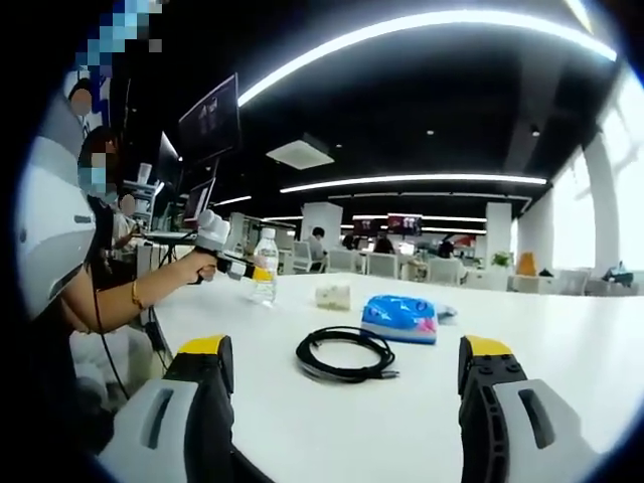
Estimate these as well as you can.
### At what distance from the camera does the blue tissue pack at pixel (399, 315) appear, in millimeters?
349

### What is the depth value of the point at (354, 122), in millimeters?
2854

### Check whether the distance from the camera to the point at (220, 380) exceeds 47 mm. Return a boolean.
true

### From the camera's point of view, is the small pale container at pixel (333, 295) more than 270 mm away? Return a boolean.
true

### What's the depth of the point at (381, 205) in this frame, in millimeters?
5087

